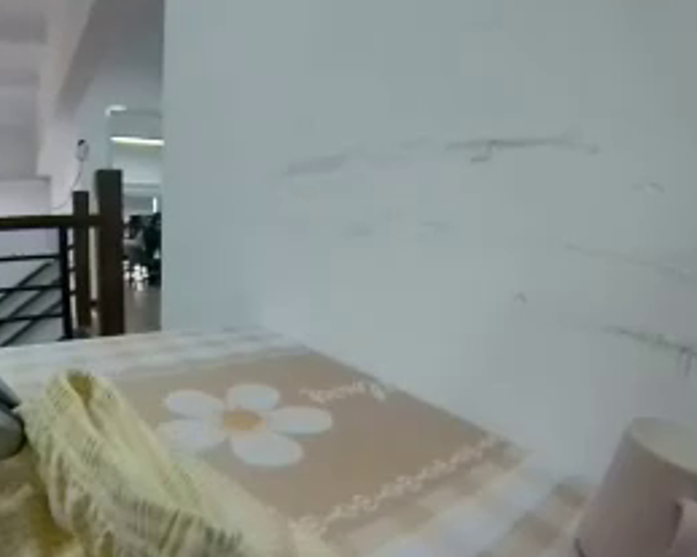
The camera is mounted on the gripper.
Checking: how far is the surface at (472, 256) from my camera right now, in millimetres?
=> 463
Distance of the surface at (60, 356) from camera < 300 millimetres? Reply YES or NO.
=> NO
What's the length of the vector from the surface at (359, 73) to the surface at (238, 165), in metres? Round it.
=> 0.34
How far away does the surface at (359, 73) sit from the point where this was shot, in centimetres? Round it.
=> 57
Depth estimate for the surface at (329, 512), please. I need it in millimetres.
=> 254
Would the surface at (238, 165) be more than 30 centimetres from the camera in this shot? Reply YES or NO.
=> YES
